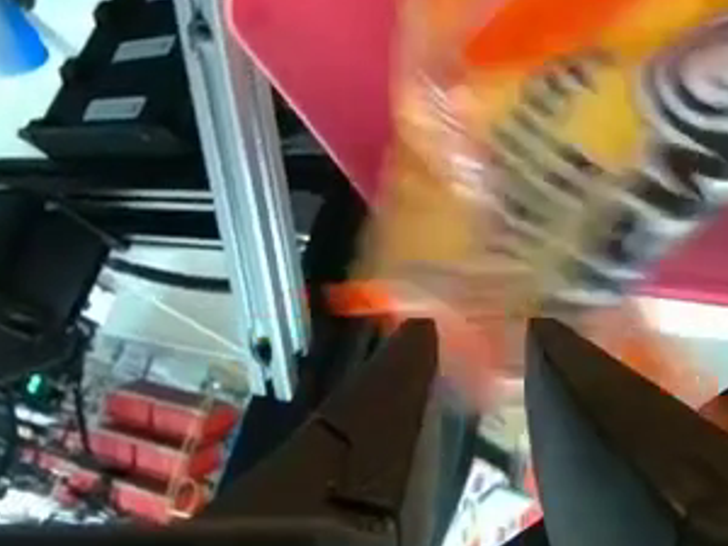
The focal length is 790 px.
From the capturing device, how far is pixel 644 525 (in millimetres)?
64

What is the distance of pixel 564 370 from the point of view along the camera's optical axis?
86 mm

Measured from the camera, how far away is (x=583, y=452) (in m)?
0.08

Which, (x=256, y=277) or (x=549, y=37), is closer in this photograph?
(x=549, y=37)

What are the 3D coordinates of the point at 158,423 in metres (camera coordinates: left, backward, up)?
(0.970, -3.902, -0.714)

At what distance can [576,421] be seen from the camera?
8.0cm

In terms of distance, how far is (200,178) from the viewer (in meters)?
0.37

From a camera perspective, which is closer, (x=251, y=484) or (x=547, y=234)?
(x=251, y=484)

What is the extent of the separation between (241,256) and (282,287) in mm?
19

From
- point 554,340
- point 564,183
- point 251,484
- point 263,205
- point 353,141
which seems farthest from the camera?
point 263,205

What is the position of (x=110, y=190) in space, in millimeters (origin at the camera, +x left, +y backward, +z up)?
(130, -415, 43)

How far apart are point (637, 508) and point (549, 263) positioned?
2.28 inches

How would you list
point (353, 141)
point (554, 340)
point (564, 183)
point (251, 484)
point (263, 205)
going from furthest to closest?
point (263, 205) > point (353, 141) > point (564, 183) > point (554, 340) > point (251, 484)

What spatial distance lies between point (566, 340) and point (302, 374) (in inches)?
8.33

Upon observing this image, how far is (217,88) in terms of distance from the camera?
0.886ft

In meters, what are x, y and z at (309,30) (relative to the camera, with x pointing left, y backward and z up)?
(0.011, -0.155, 0.048)

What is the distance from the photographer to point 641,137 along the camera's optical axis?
112mm

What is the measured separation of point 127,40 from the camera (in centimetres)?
44.9

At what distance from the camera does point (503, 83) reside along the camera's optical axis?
0.383 feet

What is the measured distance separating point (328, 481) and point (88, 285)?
1.513 ft

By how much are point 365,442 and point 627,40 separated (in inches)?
2.89

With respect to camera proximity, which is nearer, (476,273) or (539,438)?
(539,438)
